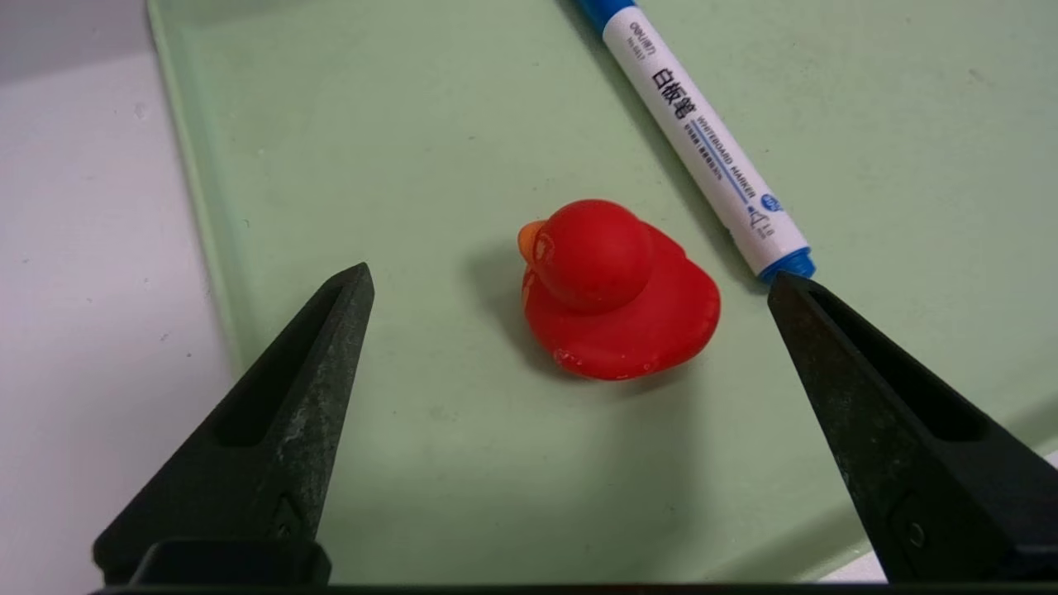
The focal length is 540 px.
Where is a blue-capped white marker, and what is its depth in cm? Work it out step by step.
Position in the image: (701, 136)
Edge pixels: (675, 150), (721, 120)
Size in pixels = √((721 − 675)² + (150 − 120)²) = 55 px
Actual size ≈ 1.7 cm
Distance = focal length × actual size ÷ size in pixels = 540 × 1.7 ÷ 55 = 16.7 cm
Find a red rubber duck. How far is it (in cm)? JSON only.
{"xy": [618, 292], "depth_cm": 12.6}
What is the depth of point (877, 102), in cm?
19.9
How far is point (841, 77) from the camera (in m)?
0.202
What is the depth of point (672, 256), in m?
0.142
